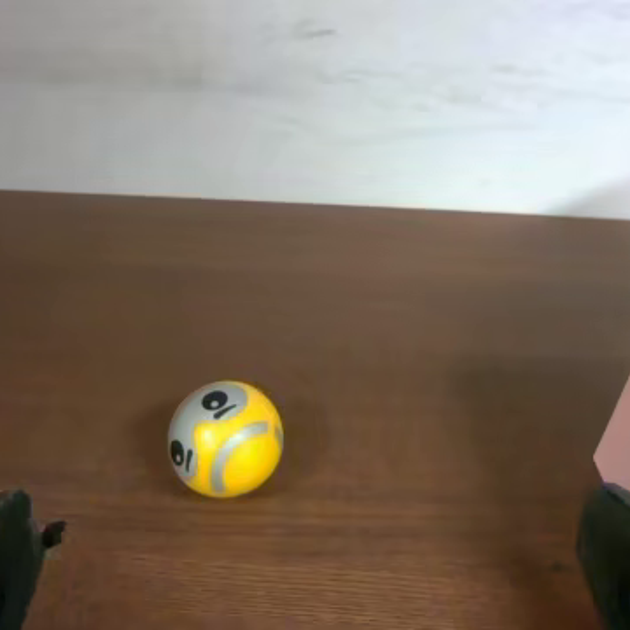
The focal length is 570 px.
Side to side, the width of the yellow toy is about 6 centimetres.
Along the camera's viewing axis, the yellow toy is 27 centimetres out.
